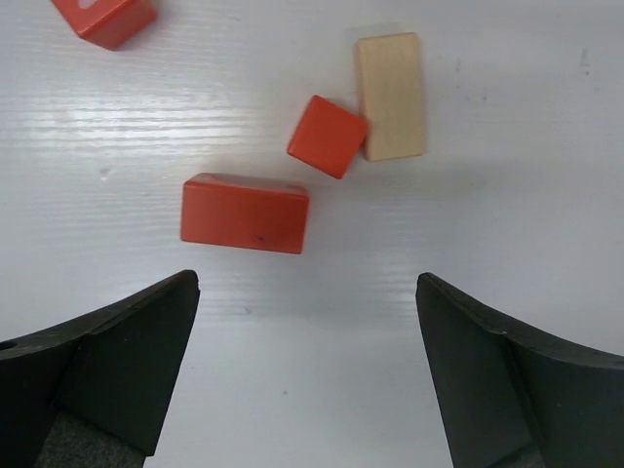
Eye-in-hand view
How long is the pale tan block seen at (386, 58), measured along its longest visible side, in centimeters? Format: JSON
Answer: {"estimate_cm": 5.8}
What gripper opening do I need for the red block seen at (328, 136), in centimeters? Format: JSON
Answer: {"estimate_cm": 2.9}
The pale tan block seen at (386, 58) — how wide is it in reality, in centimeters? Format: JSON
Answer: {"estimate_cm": 3.1}
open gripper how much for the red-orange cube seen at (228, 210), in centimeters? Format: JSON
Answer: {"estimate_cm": 5.8}
